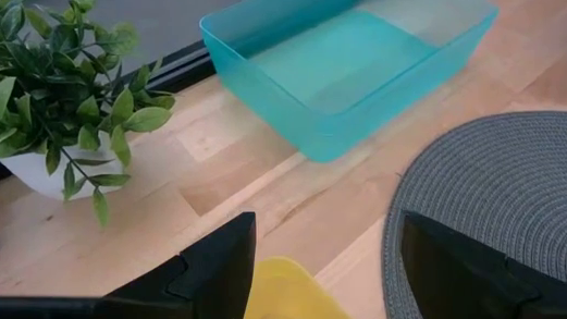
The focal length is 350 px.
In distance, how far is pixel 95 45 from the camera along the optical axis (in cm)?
24.7

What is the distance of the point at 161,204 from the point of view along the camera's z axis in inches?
11.40

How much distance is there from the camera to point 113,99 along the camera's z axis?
249mm

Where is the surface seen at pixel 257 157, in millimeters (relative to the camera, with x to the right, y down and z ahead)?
(-24, -2, 320)

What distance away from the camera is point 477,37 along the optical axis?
0.362 meters

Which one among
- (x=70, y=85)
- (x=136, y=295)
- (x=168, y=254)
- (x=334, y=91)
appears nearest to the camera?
(x=136, y=295)

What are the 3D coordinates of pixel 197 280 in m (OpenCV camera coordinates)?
(-0.016, 0.022, 0.063)

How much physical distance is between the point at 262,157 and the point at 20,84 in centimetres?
18.3

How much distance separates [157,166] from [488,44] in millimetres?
413

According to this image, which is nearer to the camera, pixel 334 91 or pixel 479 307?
pixel 479 307

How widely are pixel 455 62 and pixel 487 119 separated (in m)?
0.067

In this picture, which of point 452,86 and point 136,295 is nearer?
point 136,295

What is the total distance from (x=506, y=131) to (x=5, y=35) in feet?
1.330

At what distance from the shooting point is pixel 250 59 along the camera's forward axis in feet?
1.353

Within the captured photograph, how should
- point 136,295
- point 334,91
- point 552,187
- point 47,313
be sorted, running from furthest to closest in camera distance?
point 334,91 → point 552,187 → point 136,295 → point 47,313

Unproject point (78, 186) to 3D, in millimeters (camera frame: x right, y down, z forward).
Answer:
(-141, 19, 242)

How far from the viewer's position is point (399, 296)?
0.239 m

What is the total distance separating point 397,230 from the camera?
27.2 centimetres

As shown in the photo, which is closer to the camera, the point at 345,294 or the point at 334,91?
the point at 345,294

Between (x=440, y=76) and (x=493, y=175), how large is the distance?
0.119m

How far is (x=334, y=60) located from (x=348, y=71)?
0.025 m

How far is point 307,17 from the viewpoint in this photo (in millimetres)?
445

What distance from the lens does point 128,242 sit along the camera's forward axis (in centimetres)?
26.8
